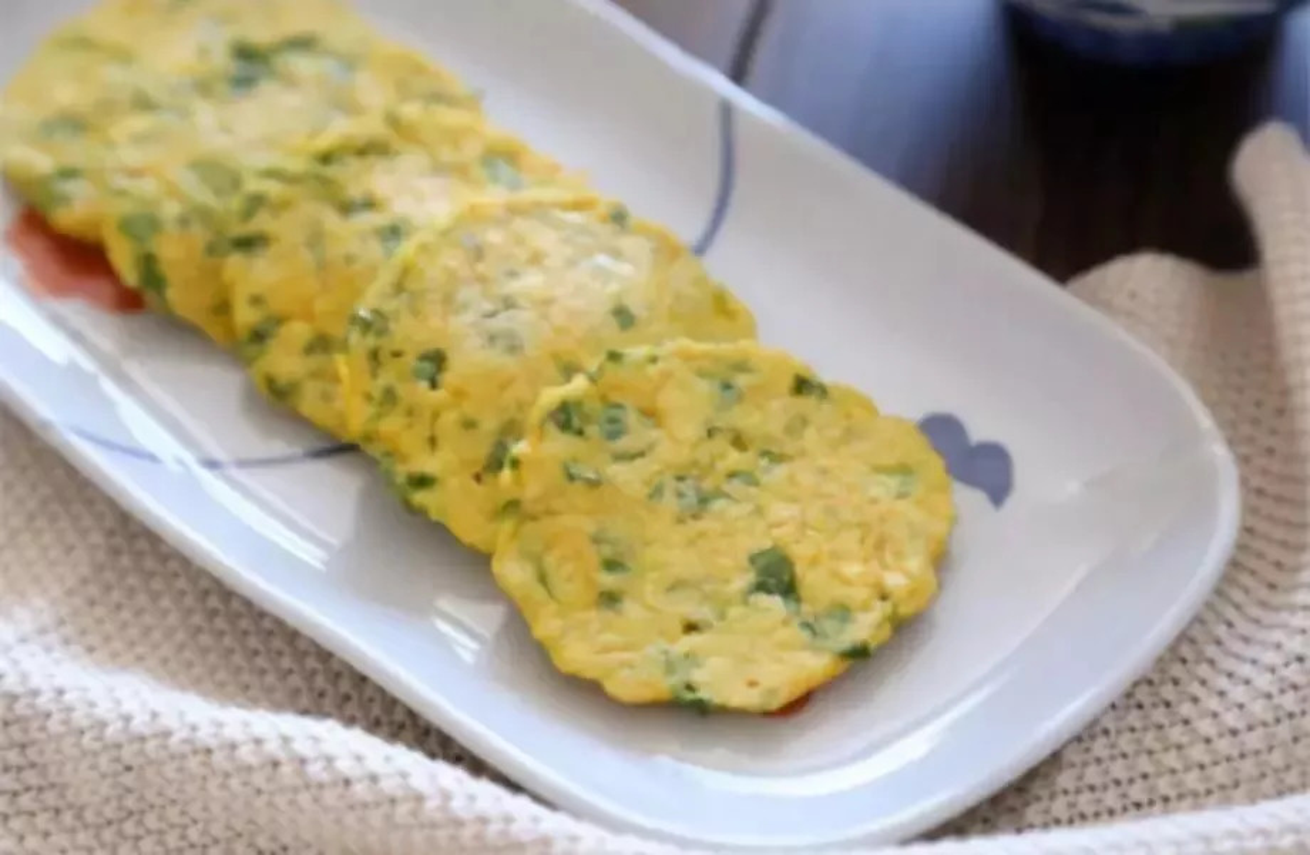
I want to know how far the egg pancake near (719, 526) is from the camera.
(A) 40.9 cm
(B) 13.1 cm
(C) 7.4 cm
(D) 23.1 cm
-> (A) 40.9 cm
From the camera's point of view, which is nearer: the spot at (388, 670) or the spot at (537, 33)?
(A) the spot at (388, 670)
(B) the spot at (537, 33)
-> (A) the spot at (388, 670)
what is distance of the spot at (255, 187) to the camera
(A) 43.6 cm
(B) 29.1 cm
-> (A) 43.6 cm
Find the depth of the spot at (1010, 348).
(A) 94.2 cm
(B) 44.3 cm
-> (B) 44.3 cm
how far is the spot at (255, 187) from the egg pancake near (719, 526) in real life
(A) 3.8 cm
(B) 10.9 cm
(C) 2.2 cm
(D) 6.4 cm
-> (B) 10.9 cm
